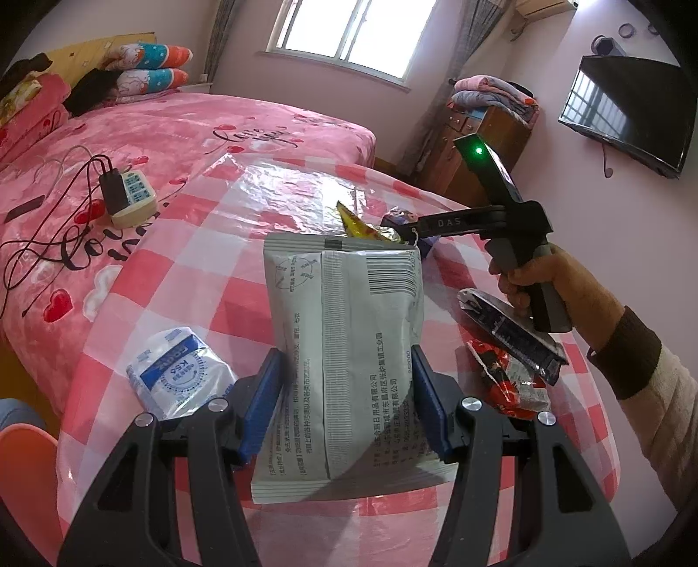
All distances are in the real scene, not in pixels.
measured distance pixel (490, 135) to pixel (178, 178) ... 1484 mm
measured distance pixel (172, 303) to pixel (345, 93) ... 2593 mm
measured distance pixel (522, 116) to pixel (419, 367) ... 1716 mm
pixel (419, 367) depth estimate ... 102 mm
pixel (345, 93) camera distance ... 2030 mm
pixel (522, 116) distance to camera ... 1064 mm
